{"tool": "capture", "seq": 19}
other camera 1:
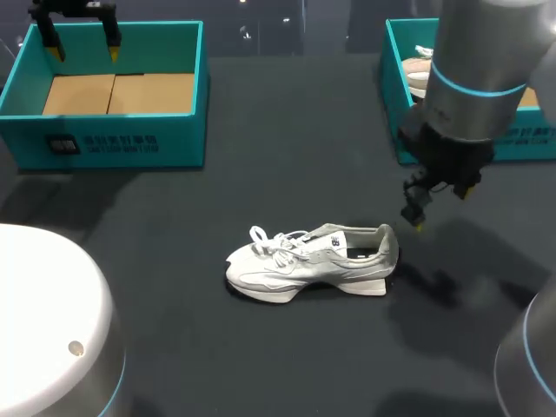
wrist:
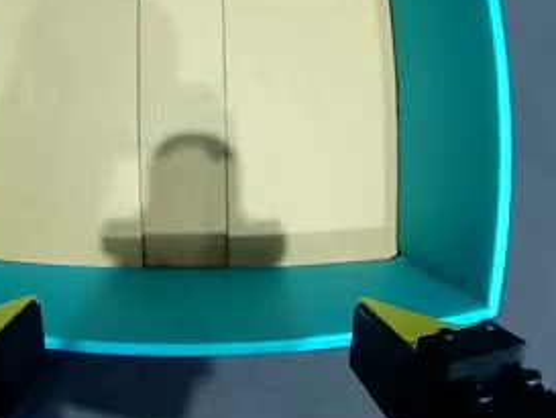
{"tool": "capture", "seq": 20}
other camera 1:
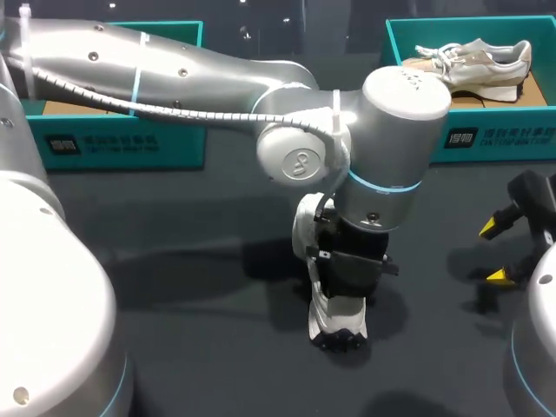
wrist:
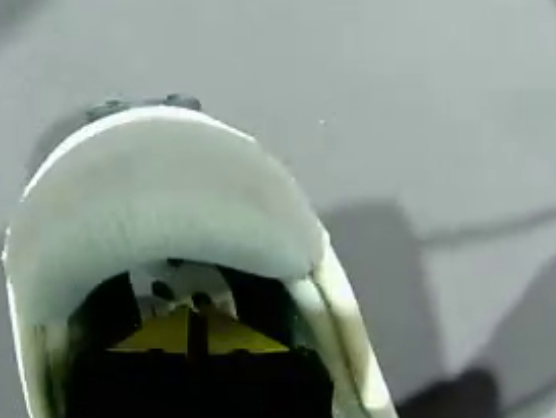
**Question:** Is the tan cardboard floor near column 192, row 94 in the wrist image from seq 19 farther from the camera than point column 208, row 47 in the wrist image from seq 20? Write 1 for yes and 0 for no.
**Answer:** 1

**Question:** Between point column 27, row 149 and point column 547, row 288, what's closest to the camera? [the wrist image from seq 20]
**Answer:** point column 27, row 149

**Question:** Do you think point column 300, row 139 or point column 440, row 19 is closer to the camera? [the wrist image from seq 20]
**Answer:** point column 300, row 139

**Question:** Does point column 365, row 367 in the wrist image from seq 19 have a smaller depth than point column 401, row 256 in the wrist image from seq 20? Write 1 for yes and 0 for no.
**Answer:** 1

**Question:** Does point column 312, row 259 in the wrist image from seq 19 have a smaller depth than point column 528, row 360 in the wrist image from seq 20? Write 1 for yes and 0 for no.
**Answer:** 0

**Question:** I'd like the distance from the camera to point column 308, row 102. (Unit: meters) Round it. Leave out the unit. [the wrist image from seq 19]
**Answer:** 0.33

